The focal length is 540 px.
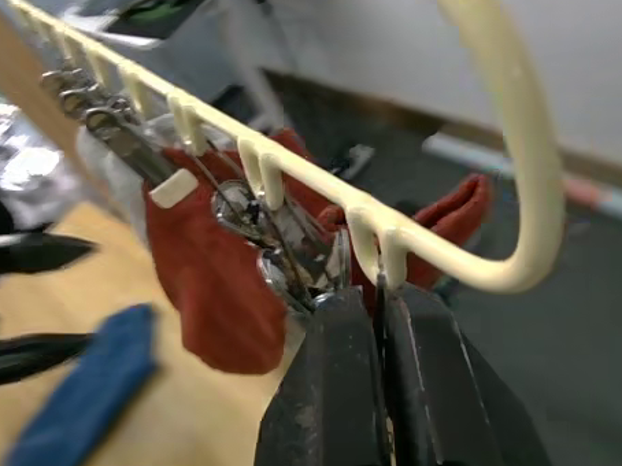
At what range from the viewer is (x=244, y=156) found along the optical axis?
4.51 inches

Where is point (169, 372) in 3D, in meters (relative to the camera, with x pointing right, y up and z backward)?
(-0.111, -0.109, -0.421)

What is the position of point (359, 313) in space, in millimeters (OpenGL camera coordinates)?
(7, -12, -81)

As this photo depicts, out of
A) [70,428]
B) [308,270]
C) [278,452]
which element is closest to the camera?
[278,452]

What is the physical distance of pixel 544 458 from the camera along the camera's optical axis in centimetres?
6.1

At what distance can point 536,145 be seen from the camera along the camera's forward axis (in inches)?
2.50

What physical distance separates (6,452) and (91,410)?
0.088 metres

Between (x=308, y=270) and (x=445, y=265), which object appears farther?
(x=308, y=270)

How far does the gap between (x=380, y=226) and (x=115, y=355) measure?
1.328ft

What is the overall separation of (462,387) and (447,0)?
47 millimetres

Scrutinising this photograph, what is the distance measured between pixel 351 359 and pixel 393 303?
1.9 centimetres

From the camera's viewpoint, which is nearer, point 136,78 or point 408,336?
point 408,336

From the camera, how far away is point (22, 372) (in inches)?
10.62

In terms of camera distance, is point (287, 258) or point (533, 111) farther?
point (287, 258)

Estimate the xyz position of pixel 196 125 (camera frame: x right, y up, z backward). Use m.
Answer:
(-0.028, 0.026, -0.132)

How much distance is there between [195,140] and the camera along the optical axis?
135 mm

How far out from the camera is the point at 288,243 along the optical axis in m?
0.120

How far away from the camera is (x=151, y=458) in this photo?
1.244 feet

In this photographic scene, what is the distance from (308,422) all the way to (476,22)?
50mm

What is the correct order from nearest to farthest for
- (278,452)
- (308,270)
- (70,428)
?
1. (278,452)
2. (308,270)
3. (70,428)

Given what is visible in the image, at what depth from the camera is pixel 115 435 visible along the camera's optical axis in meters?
0.404

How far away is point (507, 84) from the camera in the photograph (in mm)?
62
